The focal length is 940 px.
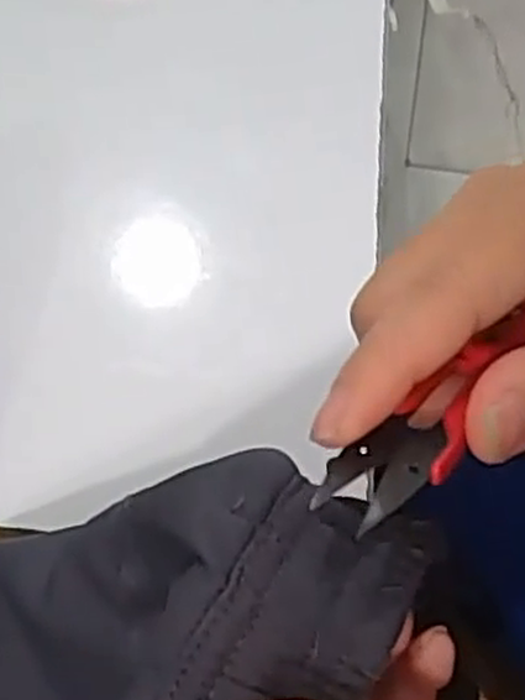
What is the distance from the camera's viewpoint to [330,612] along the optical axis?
0.193 meters

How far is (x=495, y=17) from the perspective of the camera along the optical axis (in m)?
1.511

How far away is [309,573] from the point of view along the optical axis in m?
0.197

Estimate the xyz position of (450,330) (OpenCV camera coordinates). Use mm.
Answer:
(40, -4, 205)

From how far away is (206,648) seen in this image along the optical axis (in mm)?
187

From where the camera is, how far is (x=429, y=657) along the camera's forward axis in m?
0.205

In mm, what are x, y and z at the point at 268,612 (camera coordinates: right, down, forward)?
(1, 53, 190)

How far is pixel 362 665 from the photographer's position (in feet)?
0.619

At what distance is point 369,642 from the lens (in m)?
0.191

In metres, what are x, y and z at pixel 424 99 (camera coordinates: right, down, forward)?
(0.234, -0.362, 1.375)

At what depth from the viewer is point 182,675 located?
18.7 cm

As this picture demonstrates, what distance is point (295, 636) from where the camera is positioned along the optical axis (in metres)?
0.190
